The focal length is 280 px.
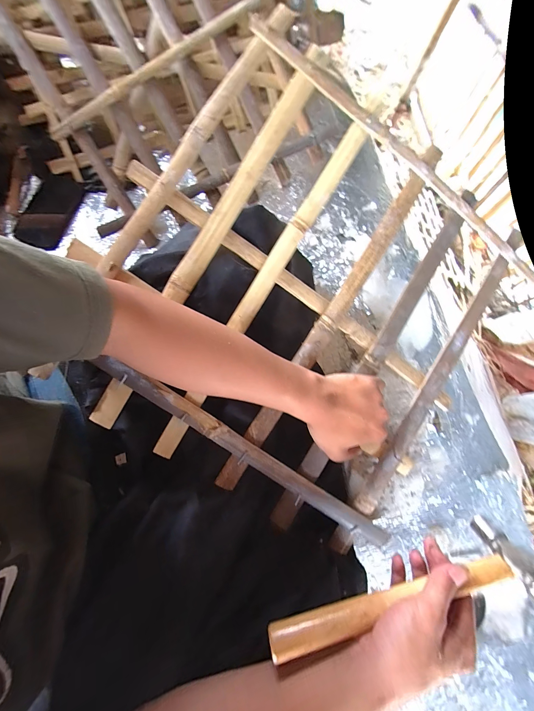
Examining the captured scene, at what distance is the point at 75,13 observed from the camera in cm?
51.4

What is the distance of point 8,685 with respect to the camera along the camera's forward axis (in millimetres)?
211

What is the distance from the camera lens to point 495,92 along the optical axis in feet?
3.513

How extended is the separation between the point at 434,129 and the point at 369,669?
203.7 cm

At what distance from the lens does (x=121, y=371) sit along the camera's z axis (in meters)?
0.323

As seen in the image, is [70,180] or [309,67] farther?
[70,180]

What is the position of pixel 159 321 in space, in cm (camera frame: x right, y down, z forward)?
(-10.6, -3.3, 27.1)

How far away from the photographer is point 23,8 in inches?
18.24

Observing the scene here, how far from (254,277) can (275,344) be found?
0.092 m

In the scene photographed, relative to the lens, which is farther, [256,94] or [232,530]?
[256,94]

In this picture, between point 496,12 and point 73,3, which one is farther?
point 496,12

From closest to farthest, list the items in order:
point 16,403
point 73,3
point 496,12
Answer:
1. point 16,403
2. point 73,3
3. point 496,12

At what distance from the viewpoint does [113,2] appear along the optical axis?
46.0 centimetres

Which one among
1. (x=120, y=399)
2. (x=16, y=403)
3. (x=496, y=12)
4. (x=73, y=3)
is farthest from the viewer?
(x=496, y=12)

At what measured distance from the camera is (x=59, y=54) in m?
0.488

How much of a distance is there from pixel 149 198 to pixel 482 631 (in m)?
0.780

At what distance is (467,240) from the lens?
1.193 metres

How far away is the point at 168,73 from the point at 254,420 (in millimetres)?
650

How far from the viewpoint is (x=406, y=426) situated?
39.4 centimetres

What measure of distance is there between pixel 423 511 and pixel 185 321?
1.644 feet

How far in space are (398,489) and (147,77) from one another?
81.7 cm

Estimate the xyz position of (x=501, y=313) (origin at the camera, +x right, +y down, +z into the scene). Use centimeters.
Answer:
(87.0, -15.9, 108.8)

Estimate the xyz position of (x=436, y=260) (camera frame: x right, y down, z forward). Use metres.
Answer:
(0.227, -0.130, 0.390)
